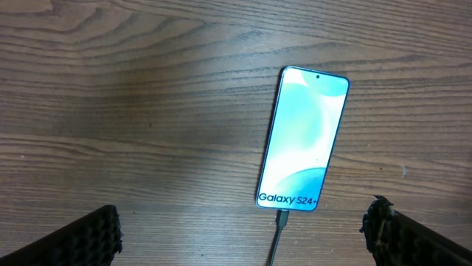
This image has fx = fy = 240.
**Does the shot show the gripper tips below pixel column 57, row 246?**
no

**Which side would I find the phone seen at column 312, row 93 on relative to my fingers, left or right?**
right

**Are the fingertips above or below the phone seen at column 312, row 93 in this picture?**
below

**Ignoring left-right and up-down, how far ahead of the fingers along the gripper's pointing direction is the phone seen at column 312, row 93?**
17.0 cm

